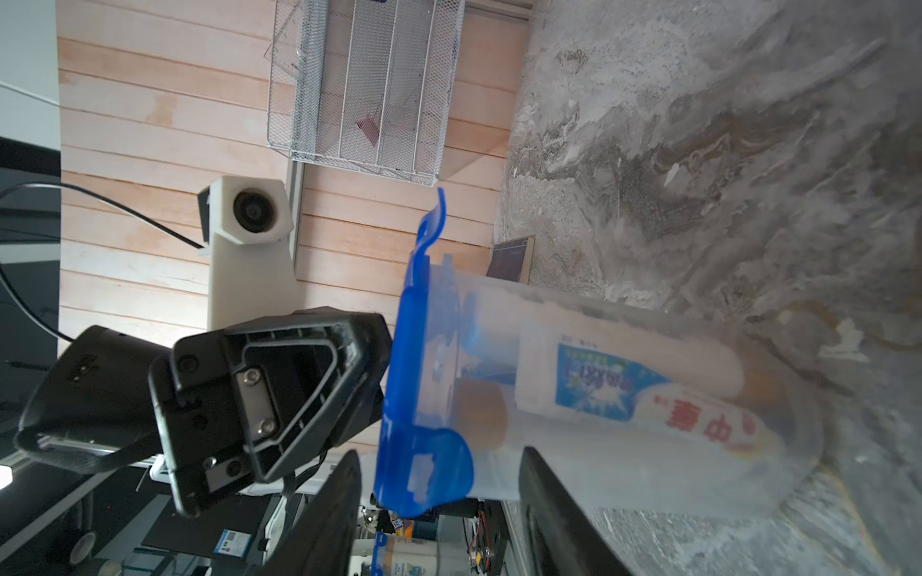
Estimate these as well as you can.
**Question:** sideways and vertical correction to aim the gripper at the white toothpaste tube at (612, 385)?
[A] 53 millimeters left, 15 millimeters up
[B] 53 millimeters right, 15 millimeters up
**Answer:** B

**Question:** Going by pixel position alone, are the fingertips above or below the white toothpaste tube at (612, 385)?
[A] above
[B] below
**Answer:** B

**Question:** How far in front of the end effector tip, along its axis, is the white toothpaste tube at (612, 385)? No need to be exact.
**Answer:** 16 millimeters.

